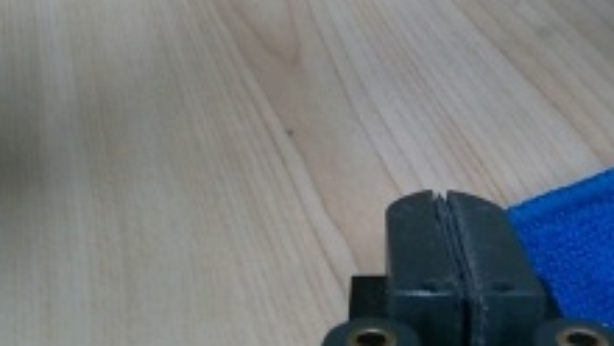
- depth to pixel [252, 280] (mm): 151
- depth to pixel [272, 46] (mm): 202
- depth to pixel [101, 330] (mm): 153
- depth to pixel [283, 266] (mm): 151
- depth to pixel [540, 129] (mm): 157
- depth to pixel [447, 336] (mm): 77
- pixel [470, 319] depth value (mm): 76
